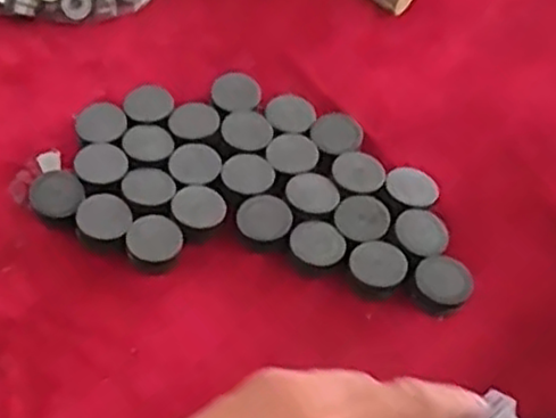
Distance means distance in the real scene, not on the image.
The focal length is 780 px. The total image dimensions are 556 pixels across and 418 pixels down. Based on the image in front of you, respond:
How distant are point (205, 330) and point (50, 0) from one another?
277 millimetres

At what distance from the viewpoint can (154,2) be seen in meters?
0.600

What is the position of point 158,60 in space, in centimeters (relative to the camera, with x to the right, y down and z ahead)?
(-8.6, -10.4, 56.8)

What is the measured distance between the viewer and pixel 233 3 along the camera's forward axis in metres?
0.602

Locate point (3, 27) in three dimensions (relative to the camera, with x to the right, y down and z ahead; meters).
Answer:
(-0.197, -0.129, 0.560)

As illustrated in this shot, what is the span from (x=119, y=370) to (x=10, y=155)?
16.9 cm

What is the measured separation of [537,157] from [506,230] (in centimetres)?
7.1

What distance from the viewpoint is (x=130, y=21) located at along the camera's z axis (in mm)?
593

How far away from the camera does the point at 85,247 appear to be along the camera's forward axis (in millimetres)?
461

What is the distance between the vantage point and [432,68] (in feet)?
1.958

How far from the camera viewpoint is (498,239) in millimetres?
497

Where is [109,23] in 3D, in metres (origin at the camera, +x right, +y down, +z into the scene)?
(-0.126, -0.136, 0.589)

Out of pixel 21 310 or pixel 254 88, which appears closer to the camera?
pixel 21 310

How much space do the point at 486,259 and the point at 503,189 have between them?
2.38 inches

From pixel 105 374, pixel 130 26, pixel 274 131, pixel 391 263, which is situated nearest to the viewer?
pixel 105 374

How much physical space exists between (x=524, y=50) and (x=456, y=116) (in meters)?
0.097

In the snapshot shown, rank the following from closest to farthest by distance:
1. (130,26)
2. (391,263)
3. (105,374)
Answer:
(105,374)
(391,263)
(130,26)

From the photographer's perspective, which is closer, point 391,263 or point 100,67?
point 391,263

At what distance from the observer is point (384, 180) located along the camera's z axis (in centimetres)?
51.0

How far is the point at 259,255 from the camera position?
47.1 cm

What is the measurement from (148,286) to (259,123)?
13.8 centimetres

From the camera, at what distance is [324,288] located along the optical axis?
18.46 inches
